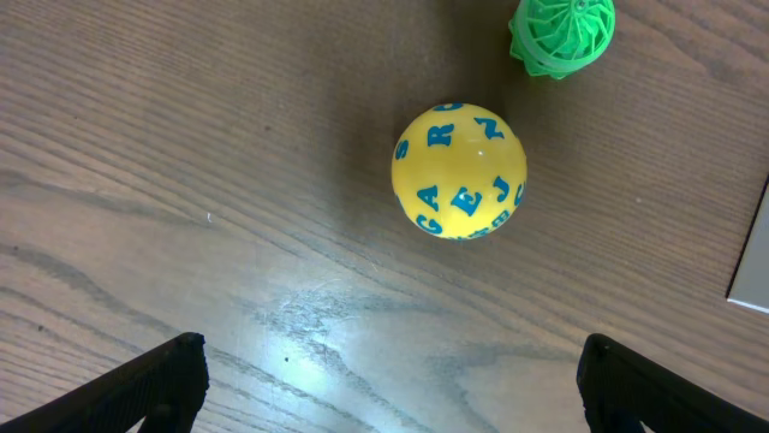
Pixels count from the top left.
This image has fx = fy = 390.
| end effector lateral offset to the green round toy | right: 9.0 centimetres |
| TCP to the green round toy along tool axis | 15.2 centimetres |
